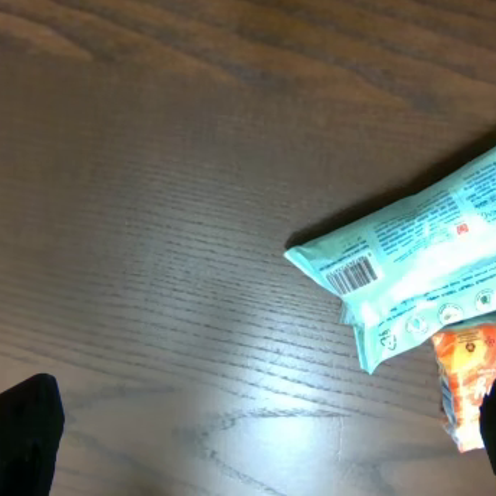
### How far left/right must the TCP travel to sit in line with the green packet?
9.1 cm to the right

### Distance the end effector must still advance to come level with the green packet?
13.1 cm

